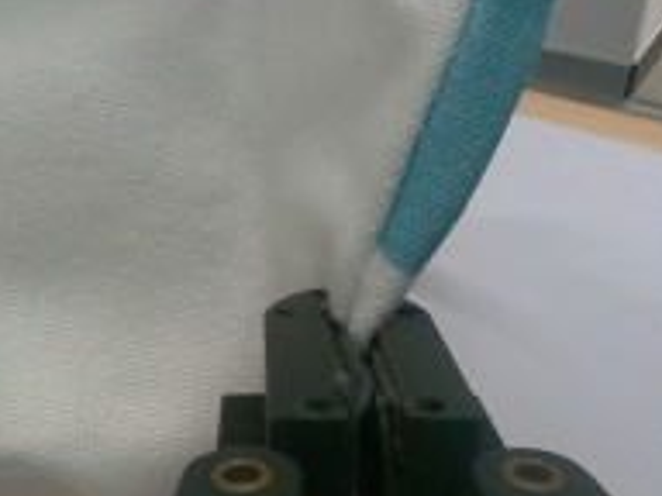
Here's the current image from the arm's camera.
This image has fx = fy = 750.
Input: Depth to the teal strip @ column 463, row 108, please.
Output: 9.5 cm
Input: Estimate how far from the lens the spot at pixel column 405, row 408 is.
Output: 7.8 cm
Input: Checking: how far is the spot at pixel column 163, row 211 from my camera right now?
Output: 13.2 cm
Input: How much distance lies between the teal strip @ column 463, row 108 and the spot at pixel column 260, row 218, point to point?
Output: 4.3 cm
